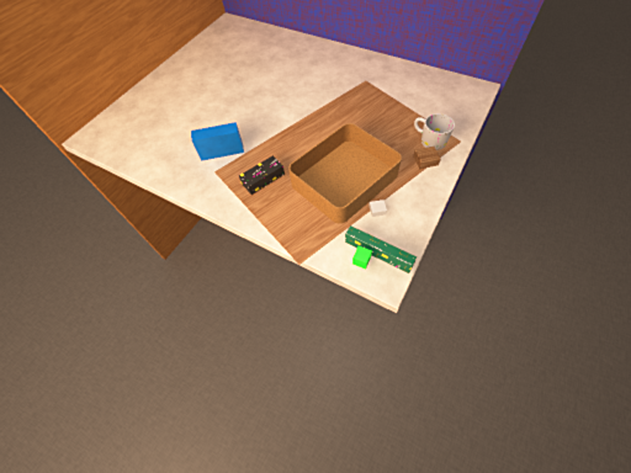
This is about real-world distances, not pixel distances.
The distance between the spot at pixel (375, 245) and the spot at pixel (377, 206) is 131mm.
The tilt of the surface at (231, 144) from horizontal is 90°.
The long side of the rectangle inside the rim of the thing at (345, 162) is 233mm.
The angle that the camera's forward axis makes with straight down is 31°.
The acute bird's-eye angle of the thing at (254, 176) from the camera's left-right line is 38°.
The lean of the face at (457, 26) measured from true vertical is 0°.
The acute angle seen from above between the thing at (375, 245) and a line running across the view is 32°.
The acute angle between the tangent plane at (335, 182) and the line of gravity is 90°.
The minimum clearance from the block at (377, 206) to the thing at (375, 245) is 73mm.
